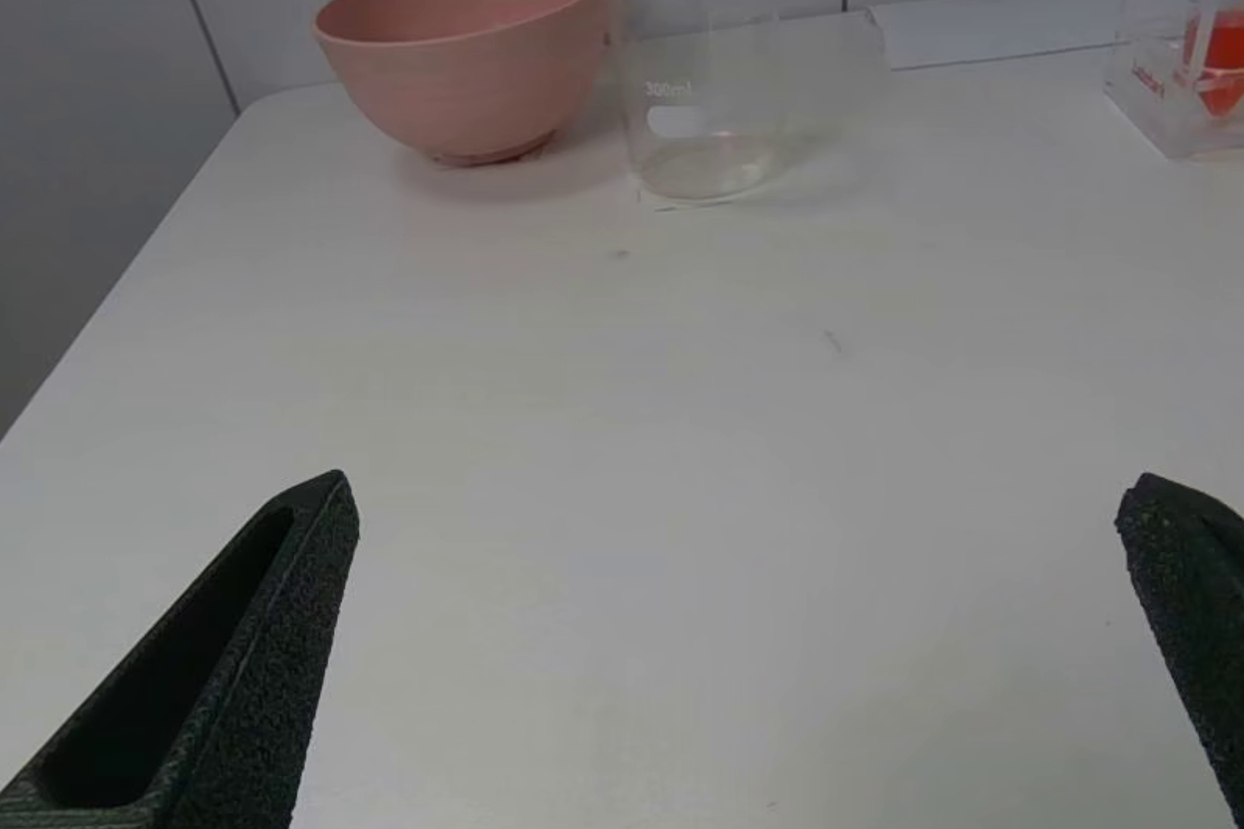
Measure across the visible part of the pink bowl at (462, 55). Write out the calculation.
True span ≈ 12.4 cm
Edges: (336, 72), (596, 72)
Apparent span = 596 − 336 = 260 px
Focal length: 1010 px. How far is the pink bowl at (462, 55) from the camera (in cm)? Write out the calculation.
Distance = focal length × true span / apparent span = 1010 × 12.4 / 260 = 48.2 cm
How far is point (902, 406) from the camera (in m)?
0.333
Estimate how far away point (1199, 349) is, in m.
0.333
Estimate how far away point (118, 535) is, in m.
0.341
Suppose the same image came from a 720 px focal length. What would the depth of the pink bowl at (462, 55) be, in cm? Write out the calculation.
Distance = focal length × true span / apparent span = 720 × 12.4 / 260 = 34.3 cm
